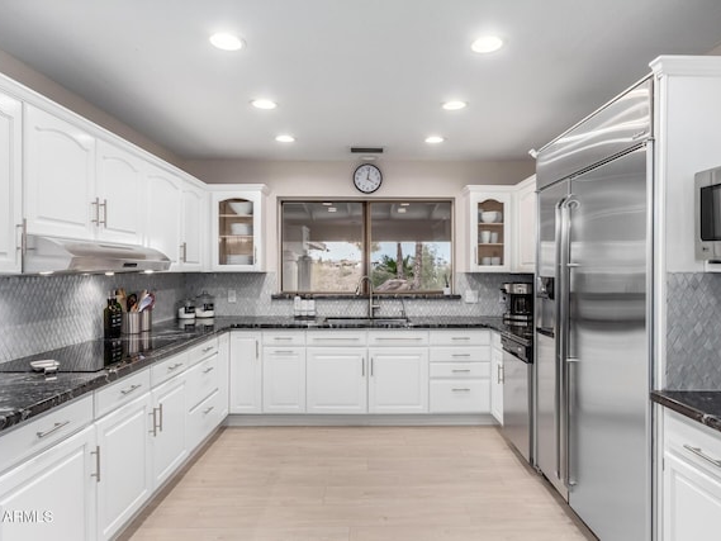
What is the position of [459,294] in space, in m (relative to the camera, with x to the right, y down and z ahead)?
(1.01, 0.25, 4.78)

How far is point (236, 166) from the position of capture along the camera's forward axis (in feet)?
15.8

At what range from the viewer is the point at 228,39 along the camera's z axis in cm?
226

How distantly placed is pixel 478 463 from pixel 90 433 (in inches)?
96.4

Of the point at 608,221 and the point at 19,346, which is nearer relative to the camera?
the point at 608,221

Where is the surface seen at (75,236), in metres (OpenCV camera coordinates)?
(-1.42, -0.17, 2.37)

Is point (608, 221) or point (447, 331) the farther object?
point (447, 331)

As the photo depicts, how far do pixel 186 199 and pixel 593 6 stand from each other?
319cm

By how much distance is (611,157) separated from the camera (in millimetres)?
2072

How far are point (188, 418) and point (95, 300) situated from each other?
3.34ft

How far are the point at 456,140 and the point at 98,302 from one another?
3023 millimetres

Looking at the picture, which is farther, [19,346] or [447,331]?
[447,331]

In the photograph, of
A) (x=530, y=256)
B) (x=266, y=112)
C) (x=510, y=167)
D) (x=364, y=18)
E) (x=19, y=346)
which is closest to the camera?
(x=364, y=18)

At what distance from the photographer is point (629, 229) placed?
194 cm

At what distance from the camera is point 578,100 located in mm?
3063

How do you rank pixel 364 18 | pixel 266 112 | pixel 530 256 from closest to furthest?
pixel 364 18
pixel 266 112
pixel 530 256

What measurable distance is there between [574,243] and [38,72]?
3065 millimetres

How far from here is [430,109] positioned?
3226 millimetres

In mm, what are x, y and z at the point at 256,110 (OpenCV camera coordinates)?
(-720, -1108, 3281)

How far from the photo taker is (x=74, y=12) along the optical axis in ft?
6.69

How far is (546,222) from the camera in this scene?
2.76m

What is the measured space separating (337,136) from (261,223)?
1.18m

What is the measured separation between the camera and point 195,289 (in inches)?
190
